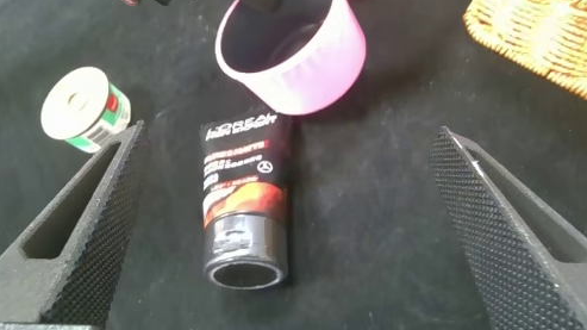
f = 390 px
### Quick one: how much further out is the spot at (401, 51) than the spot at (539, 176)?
52 millimeters

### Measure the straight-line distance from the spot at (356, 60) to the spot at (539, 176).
124 millimeters

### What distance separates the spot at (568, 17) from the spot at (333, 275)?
183 millimeters

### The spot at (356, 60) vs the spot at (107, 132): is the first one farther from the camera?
No

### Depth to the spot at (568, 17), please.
202 millimeters

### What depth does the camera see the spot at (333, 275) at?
236 millimeters

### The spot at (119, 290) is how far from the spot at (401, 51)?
263 millimeters

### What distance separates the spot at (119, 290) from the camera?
267 millimeters

